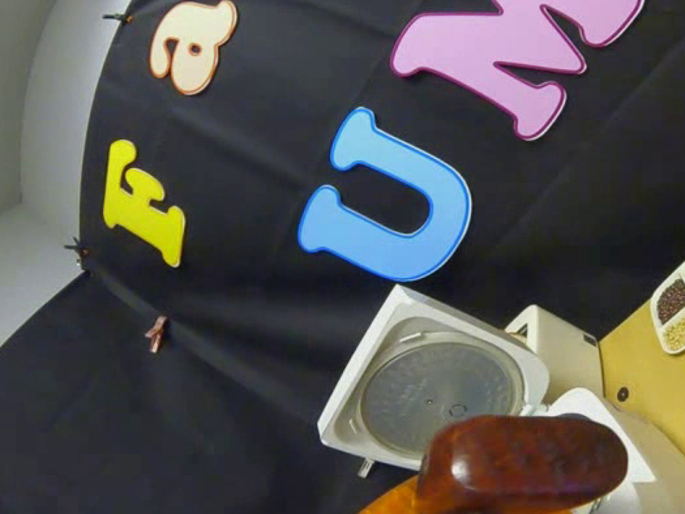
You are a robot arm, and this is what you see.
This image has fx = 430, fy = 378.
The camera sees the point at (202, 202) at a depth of 37.7in.
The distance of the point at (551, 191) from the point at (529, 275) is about 7.7in.
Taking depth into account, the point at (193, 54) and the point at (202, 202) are 15.6in apart.
